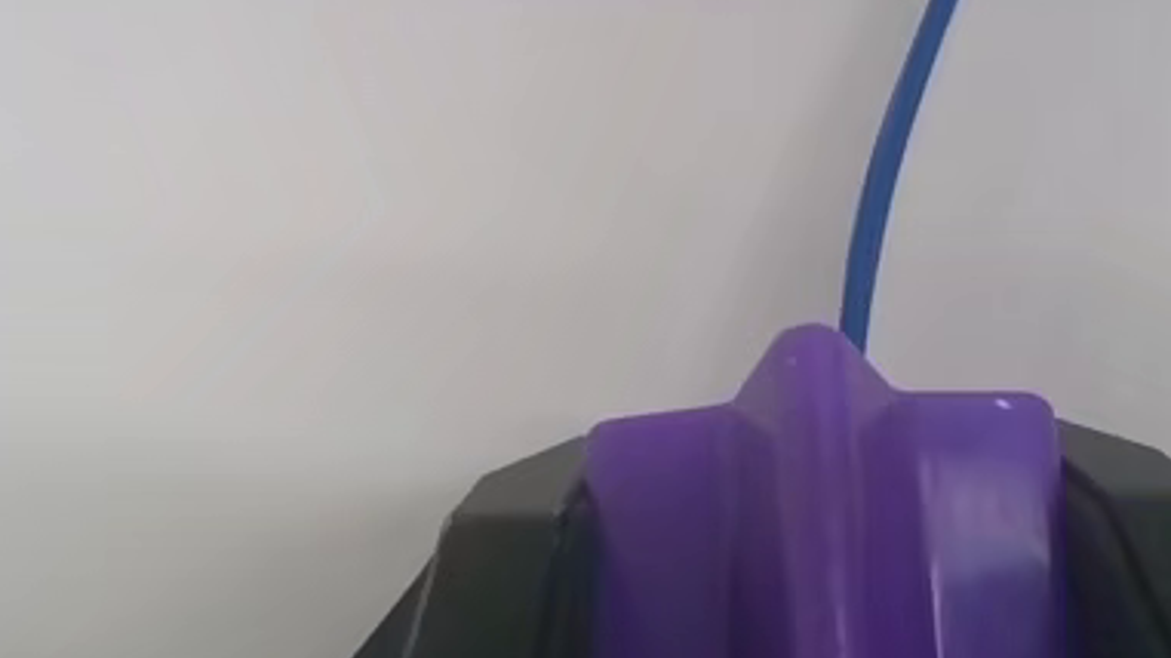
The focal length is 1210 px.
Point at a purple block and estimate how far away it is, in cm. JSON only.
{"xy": [837, 650], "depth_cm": 6.9}
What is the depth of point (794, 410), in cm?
7.8
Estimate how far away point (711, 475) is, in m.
0.08
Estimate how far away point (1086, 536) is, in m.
0.07
